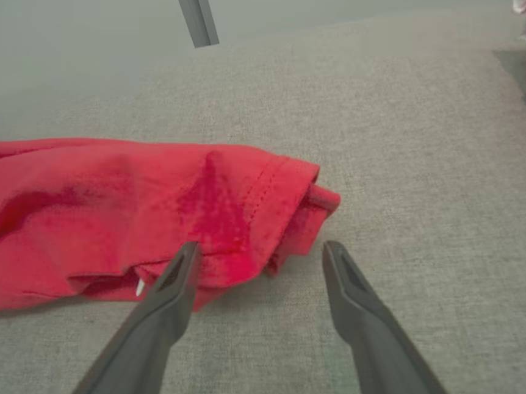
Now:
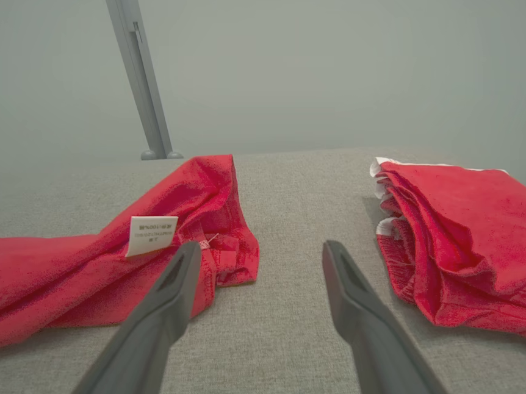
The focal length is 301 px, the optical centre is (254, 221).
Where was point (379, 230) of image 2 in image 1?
out of view
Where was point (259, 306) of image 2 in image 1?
[381, 180]
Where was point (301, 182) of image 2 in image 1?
[402, 41]
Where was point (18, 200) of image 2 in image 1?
[72, 97]
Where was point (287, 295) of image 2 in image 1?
[416, 166]
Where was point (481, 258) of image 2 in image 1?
out of view
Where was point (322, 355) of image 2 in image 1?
[479, 233]
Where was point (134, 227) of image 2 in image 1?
moved
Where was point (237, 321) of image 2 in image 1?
[355, 197]
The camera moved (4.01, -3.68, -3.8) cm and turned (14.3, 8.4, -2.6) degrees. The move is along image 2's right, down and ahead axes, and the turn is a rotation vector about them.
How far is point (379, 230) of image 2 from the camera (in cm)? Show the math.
In image 1: out of view, so can't triangulate
Depth: about 24.8 cm
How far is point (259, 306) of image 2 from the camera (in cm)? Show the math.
In image 1: (381, 180)
Lens distortion: small
With the camera's turn undone = (381, 180) rotated by (-14.3, -8.4, 2.6) degrees = (331, 260)
Shift in x = 331 - 259 = 72 px
Pixels from centre = 331 - 254 = 77 px
Depth = (focal length * move right - pixels from centre * move ahead) / shift = (301 * 4.01 - 77 * (-3.8)) / 72 = (1207.01 - (-292.6)) / 72 = 1499.61 / 72 = 20.8 cm
